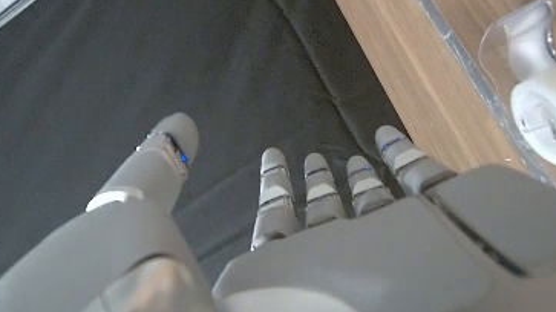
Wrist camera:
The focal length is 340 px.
(1) Which one is closer to the lens, point (484, 32) or point (356, 123), in this image?
Solution: Looks like point (484, 32).
(2) whether point (31, 100) is farther from the viewer than point (348, 110)
(Y/N)
Solution: Y
(3) Estimate the distance between the camera and point (195, 92). Roughly is fine.
Solution: The camera is 62 centimeters from point (195, 92).
